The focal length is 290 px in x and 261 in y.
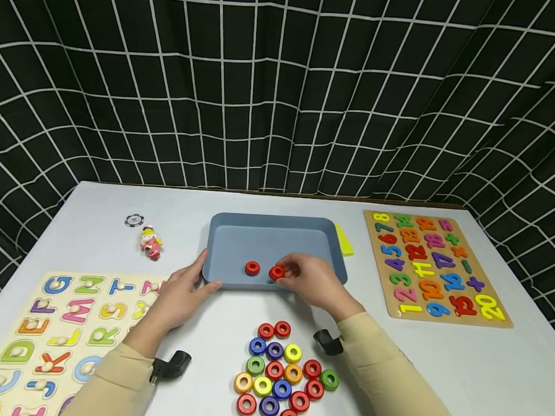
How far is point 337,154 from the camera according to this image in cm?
67.0

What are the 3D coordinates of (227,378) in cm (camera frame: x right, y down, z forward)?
(-7.6, 28.6, 43.6)

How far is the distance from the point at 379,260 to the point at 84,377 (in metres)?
0.560

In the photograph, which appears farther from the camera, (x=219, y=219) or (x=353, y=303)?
(x=219, y=219)

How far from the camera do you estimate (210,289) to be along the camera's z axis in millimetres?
487

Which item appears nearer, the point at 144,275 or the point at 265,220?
the point at 144,275

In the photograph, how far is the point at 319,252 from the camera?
0.630 meters

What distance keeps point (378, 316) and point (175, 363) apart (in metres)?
0.352

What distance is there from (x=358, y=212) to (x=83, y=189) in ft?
2.160

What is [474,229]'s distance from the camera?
741 mm

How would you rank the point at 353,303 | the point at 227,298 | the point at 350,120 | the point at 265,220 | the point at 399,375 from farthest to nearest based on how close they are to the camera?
the point at 265,220 > the point at 350,120 > the point at 227,298 > the point at 353,303 > the point at 399,375

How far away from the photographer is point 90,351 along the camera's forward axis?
42.9 centimetres

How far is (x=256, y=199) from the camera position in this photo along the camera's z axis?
2.427ft

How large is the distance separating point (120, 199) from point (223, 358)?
0.450 m

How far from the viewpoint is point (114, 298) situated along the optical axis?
49.3 cm

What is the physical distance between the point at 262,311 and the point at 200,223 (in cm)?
26.0

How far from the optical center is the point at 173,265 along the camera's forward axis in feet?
1.832

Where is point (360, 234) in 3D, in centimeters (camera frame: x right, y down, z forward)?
(18.9, 6.8, 67.9)

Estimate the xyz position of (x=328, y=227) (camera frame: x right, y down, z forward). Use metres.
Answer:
(0.116, 0.050, 0.672)

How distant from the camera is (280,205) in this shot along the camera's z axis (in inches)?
28.44

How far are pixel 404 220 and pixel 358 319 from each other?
40.5 cm

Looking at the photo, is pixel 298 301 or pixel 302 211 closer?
pixel 298 301

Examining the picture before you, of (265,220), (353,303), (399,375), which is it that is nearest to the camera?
(399,375)
